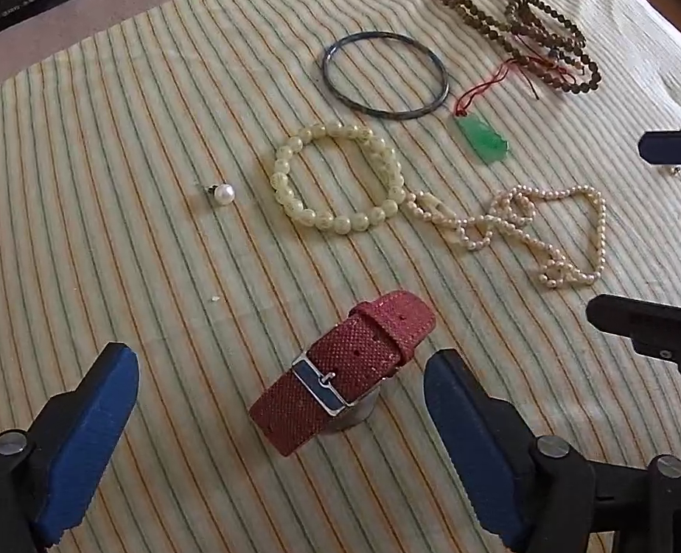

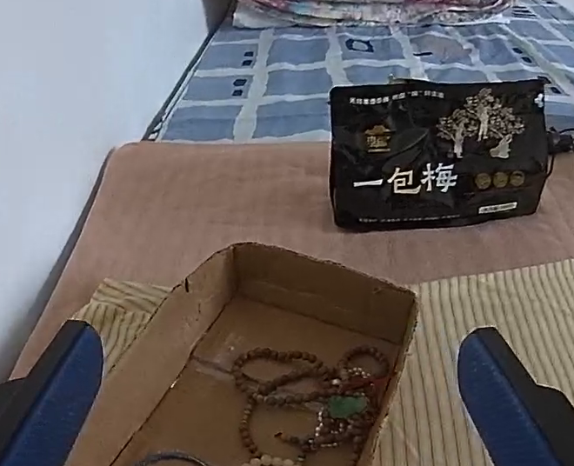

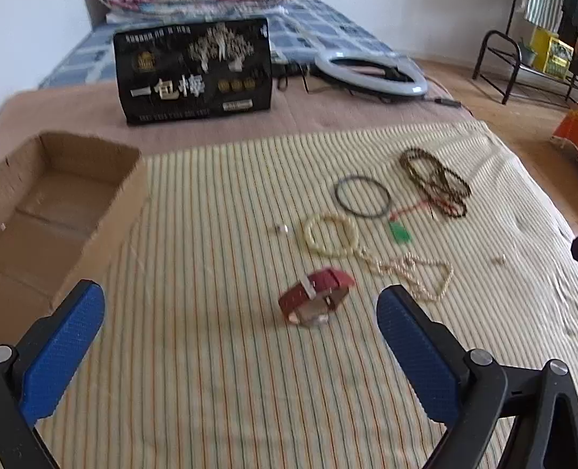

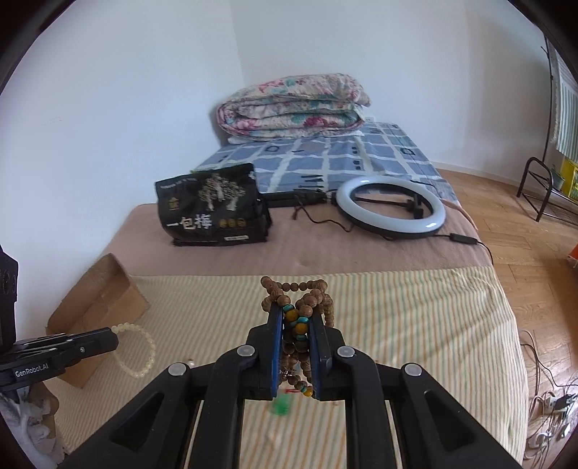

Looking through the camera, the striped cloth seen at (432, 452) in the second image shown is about 0.353 m away.
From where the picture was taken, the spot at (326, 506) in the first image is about 0.149 m away.
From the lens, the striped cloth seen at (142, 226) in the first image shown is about 0.182 m away.
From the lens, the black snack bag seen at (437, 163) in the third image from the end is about 0.536 m away.
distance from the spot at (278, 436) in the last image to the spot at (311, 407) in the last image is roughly 0.052 m
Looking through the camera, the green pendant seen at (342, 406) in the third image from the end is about 0.366 m away.
